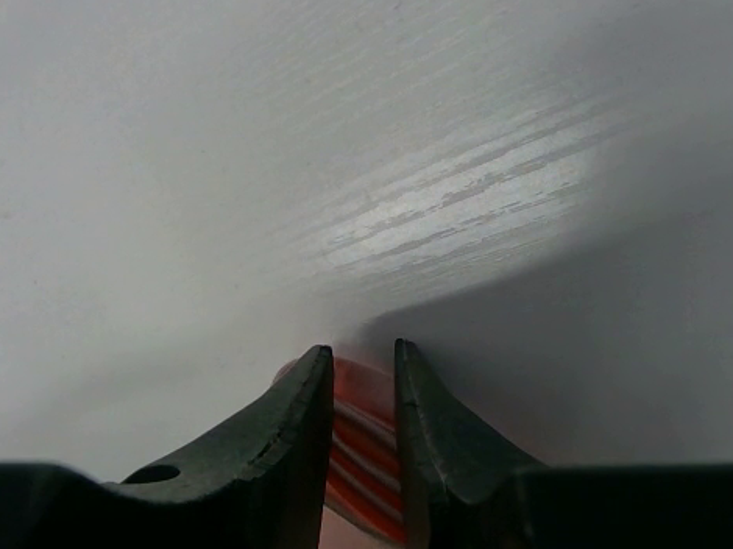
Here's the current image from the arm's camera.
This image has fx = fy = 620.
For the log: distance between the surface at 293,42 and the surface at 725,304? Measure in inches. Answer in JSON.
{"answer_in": 4.2}
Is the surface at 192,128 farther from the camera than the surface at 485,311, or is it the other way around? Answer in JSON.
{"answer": "surface at 192,128"}
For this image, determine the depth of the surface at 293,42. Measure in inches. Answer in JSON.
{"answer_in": 5.6}
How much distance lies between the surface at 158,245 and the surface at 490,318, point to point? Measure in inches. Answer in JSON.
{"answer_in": 4.0}
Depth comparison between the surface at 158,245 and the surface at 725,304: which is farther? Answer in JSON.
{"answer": "surface at 158,245"}
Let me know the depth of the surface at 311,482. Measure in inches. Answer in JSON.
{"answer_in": 4.7}
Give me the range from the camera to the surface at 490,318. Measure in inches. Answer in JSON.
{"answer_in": 5.3}
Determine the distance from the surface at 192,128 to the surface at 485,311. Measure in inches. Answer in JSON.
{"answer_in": 3.6}
